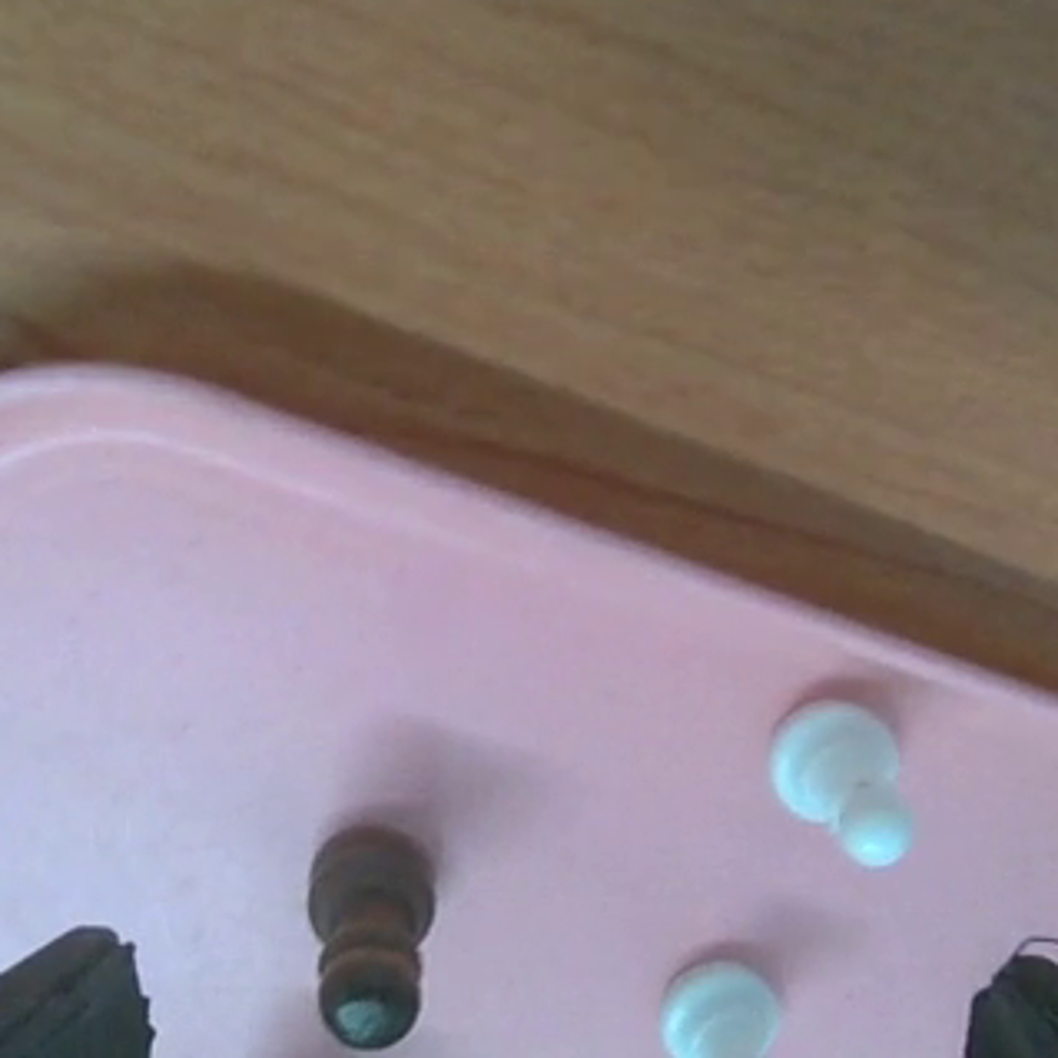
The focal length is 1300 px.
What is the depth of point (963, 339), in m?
0.15
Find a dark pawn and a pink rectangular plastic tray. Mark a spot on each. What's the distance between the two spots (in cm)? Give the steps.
Dark pawn: pixel (373, 877), depth ≈ 15.4 cm
Pink rectangular plastic tray: pixel (114, 635), depth ≈ 14.9 cm
Offset across the image ≈ 4.1 cm
Depth offset = 15.4 − 14.9 = 0.5 cm
Distance = √(offset across the image² + depth offset²) = √(4.1² + 0.5²) = 4.1 cm
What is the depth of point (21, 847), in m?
0.16
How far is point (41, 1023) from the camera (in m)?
0.08
